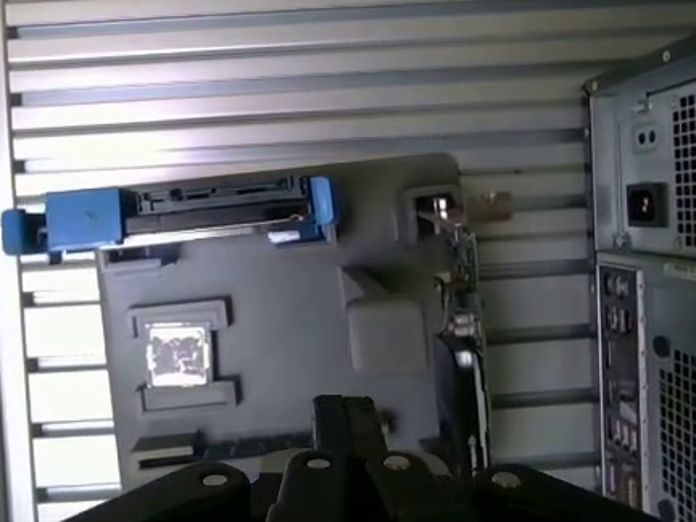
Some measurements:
What depth would a depth sensor at the camera report for the surface at (567,100)? I need it in centimeters. Number only.
Answer:
38.6
The surface at (613,108) vs the surface at (677,381): is the first one nearer the camera? True or false?
Answer:
false
Depth reading at the surface at (587,509)? I need it in centimeters. Number only.
Answer:
10.3
distance from camera to the surface at (0,403)? I need it in centimeters. Number only.
Answer:
37.6
